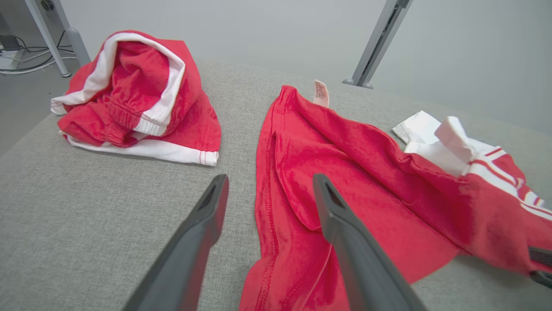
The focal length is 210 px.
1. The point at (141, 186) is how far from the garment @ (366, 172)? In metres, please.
~0.23 metres
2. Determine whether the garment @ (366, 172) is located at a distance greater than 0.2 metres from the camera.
Yes.
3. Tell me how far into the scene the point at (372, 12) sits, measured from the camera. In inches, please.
Its depth is about 23 inches.
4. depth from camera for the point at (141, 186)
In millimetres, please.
I'd say 195 millimetres.
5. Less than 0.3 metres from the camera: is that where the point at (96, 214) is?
Yes.
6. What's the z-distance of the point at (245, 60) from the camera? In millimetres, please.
The camera is 700 millimetres from the point at (245, 60).
